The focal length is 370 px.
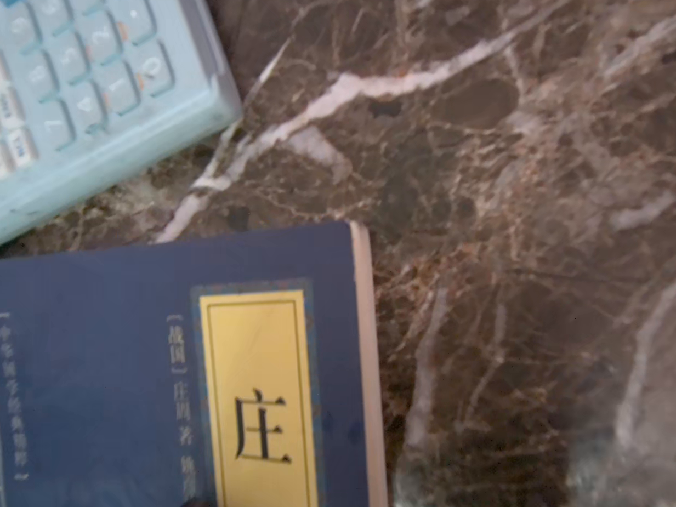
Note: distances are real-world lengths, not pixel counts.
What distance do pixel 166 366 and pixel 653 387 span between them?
0.123 m

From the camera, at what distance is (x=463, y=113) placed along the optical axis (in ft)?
0.324

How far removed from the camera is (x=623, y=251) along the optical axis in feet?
0.292

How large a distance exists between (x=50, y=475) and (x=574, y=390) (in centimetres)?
14.6

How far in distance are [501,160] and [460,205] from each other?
0.015 meters

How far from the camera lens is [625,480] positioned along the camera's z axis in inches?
3.46

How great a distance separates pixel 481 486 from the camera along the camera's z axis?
0.096 m

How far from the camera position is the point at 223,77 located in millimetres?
103

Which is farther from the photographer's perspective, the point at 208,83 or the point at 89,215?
the point at 89,215

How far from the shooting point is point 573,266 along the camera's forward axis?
3.61 inches

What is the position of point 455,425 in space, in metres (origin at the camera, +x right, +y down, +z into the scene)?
(0.033, 0.045, 0.098)

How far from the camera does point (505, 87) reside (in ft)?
0.317

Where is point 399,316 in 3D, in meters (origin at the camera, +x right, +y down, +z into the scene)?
(0.018, 0.017, 0.102)

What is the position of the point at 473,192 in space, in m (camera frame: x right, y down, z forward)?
(0.037, -0.015, 0.098)

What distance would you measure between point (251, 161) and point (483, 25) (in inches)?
2.83

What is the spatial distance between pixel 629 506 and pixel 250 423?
100mm

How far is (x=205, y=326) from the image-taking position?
0.290 feet

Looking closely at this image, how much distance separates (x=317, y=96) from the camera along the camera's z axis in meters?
0.108
